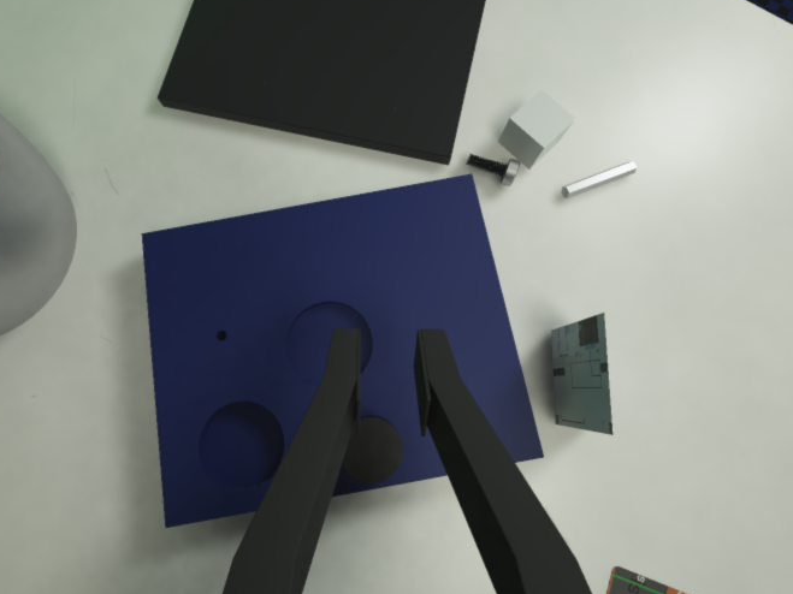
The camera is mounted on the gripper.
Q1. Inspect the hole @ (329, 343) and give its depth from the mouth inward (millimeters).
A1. 5

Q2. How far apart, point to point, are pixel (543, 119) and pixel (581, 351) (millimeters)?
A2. 130

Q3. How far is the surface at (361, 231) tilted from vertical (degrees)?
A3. 90

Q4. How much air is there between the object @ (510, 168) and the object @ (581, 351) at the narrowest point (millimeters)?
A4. 86

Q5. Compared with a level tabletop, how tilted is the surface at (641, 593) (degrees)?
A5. 0

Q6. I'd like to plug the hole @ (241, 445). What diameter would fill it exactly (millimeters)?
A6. 43

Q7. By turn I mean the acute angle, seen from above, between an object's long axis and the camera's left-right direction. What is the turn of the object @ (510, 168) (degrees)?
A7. 20

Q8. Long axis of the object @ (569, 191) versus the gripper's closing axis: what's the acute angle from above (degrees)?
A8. 21

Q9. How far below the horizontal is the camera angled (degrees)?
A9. 78

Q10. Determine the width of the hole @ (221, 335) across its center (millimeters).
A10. 5

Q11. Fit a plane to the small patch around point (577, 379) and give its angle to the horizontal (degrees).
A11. 90

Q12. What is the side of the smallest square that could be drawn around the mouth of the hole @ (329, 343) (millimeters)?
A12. 44

